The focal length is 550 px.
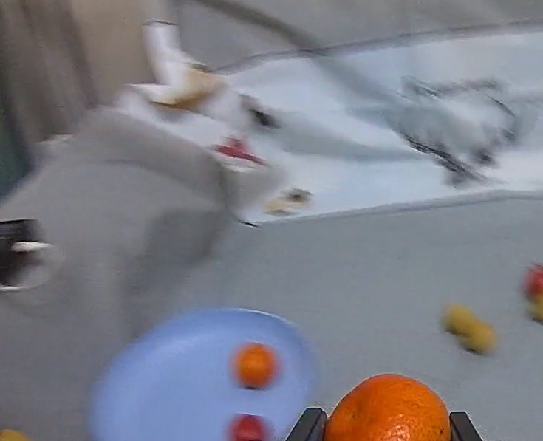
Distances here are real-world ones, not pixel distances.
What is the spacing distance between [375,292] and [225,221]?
0.747 feet

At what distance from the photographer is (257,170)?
28.16 inches

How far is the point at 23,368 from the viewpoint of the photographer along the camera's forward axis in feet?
1.36

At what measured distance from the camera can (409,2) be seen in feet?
2.18

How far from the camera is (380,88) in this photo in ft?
2.34

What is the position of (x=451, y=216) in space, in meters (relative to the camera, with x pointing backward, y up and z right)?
(-0.614, 0.007, 0.205)

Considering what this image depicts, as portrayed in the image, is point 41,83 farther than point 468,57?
Yes

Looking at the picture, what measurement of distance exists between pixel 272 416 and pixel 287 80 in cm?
48.8

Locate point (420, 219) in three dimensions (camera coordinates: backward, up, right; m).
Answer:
(-0.624, 0.003, 0.171)

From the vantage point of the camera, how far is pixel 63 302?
46.9 cm

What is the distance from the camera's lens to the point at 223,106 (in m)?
0.73

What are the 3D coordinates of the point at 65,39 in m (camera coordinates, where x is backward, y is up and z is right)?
(-1.079, 0.387, -0.449)

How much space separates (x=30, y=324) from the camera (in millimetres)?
437

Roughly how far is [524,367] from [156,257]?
375 mm

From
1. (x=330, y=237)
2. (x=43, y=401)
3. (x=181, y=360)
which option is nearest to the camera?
(x=43, y=401)

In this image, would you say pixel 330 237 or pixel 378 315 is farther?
pixel 330 237

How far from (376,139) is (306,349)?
38.4 centimetres

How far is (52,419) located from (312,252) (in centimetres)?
33.9

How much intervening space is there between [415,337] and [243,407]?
16.0cm

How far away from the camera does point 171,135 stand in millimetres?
615

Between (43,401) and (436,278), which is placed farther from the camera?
(436,278)

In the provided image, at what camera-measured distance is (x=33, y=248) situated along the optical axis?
1.487ft

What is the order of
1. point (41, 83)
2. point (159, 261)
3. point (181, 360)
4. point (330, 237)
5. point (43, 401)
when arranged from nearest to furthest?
point (43, 401) → point (181, 360) → point (159, 261) → point (330, 237) → point (41, 83)
